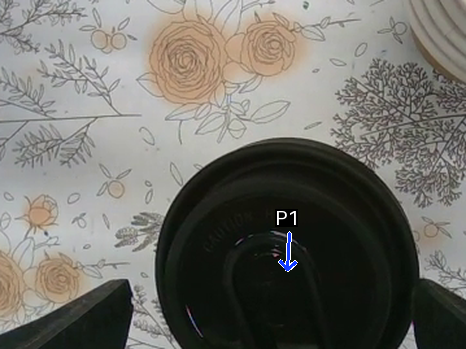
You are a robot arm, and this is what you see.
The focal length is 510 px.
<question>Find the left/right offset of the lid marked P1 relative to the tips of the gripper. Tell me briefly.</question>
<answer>Looks like 5 millimeters right.</answer>
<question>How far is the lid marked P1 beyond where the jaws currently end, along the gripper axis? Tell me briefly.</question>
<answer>About 9 millimeters, forward only.</answer>
